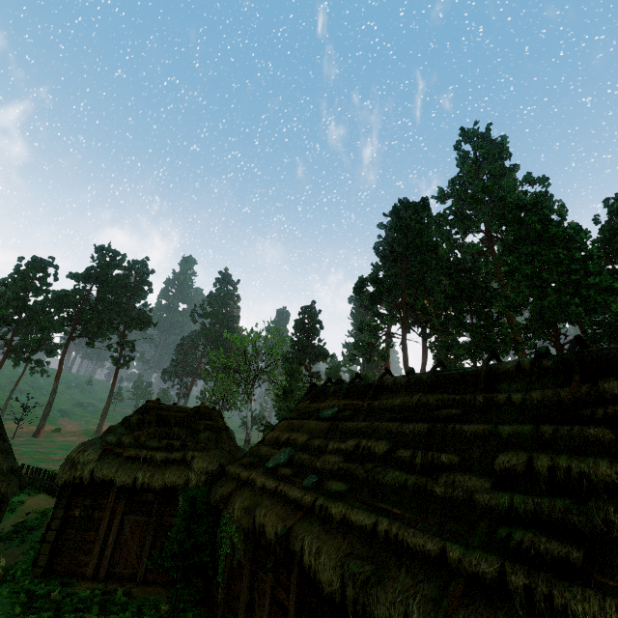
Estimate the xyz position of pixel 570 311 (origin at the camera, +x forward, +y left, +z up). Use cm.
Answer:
(2527, -2136, -20)

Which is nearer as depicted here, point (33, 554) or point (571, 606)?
point (571, 606)

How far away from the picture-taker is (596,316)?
81.4 ft

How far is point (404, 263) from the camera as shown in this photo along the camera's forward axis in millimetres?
42562

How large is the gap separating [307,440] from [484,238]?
55733 millimetres

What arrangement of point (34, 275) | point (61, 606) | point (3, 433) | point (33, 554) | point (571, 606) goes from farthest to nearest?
point (34, 275)
point (3, 433)
point (33, 554)
point (61, 606)
point (571, 606)

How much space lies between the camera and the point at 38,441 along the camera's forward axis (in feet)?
147

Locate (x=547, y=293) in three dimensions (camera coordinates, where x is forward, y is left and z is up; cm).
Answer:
(2916, -2255, 150)

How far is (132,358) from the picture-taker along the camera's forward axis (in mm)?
57844

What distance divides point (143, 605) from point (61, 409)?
82.5 metres

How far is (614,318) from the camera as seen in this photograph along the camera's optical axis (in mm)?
28281

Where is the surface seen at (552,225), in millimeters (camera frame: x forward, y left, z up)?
(31375, -24757, 8481)

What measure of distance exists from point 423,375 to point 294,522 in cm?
568

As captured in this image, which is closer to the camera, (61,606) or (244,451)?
(61,606)

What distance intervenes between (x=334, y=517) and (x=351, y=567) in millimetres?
1347

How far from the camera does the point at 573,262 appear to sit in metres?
28.5

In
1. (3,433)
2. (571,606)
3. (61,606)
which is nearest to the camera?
(571,606)

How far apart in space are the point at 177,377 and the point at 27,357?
2990 cm

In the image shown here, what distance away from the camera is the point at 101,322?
201 ft

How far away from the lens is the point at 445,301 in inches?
1384

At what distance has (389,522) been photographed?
5.66 metres

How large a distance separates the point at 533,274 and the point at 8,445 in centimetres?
3832

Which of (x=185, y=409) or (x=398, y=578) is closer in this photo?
(x=398, y=578)
